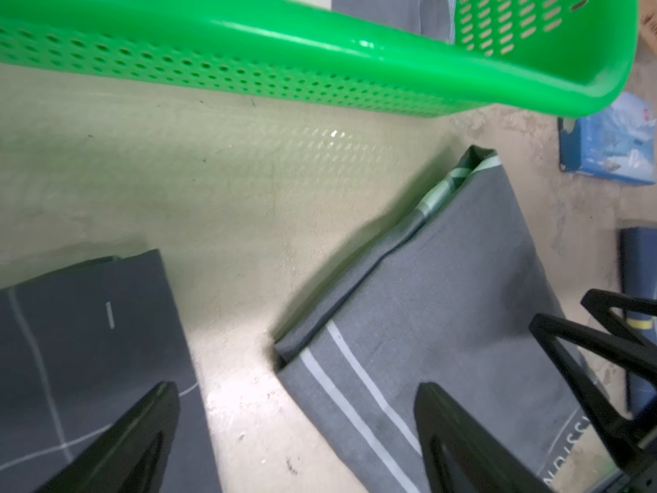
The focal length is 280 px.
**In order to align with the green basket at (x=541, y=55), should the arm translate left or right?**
Right.

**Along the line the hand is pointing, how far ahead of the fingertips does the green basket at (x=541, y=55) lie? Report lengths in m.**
0.149 metres.

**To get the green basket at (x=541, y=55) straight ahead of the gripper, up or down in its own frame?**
Up.

